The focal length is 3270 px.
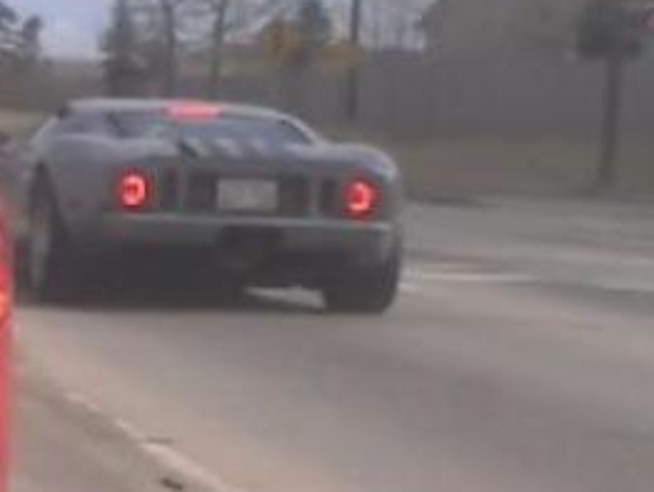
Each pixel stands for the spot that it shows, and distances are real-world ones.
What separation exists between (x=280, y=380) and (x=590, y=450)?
102 inches

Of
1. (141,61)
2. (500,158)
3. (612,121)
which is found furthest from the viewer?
(141,61)

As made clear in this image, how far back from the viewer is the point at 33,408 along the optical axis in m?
13.4

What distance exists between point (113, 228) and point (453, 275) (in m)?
6.26

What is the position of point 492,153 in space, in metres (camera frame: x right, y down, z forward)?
(3.24, -1.80, 63.94)

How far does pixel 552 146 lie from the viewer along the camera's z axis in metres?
68.5

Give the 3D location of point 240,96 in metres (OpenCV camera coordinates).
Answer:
(-2.03, -3.52, 77.10)

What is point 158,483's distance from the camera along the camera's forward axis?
437 inches

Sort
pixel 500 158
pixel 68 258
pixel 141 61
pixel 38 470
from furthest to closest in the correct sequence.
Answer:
pixel 141 61, pixel 500 158, pixel 68 258, pixel 38 470

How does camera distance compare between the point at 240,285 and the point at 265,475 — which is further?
the point at 240,285

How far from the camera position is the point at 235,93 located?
76.6 meters

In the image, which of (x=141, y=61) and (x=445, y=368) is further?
(x=141, y=61)

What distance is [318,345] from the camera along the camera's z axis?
16620 mm

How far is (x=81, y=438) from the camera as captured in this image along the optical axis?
12.4 m

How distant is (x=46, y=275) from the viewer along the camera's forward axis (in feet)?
62.2

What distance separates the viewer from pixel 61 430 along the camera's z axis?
41.5 feet

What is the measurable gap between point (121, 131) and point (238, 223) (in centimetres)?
127

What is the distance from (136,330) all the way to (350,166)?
1.72 metres

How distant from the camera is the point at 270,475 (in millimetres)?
11461

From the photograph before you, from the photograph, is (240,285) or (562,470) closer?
(562,470)

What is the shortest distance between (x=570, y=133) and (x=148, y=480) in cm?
6165

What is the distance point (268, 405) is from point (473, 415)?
0.87 meters

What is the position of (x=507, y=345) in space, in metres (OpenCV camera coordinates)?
(0.95, 0.52, 17.20)
